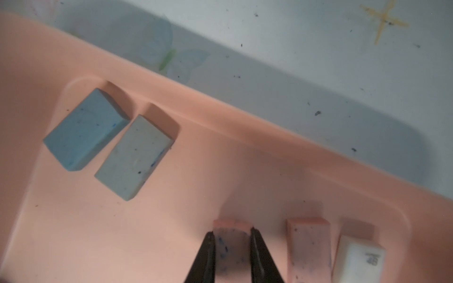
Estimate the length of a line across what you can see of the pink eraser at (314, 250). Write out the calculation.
Real span ≈ 2.6 cm
Opposite edges: (288, 250), (330, 250)
Apparent span = 330 − 288 = 42 px
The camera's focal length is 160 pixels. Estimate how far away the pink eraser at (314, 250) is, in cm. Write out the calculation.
Depth = focal length × real span / apparent span = 160 × 2.6 / 42 = 9.9 cm
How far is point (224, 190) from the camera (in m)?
0.108
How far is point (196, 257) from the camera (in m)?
0.072
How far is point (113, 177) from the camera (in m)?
0.097
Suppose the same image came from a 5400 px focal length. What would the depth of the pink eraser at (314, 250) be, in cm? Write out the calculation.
Depth = focal length × real span / apparent span = 5400 × 2.6 / 42 = 334.3 cm
